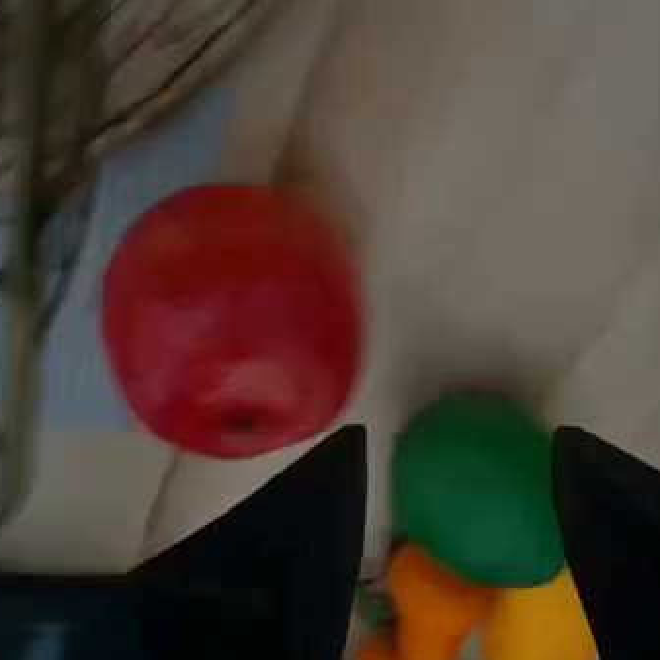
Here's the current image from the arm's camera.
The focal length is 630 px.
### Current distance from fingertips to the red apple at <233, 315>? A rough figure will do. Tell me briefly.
The distance from the fingertips to the red apple at <233, 315> is 8 cm.

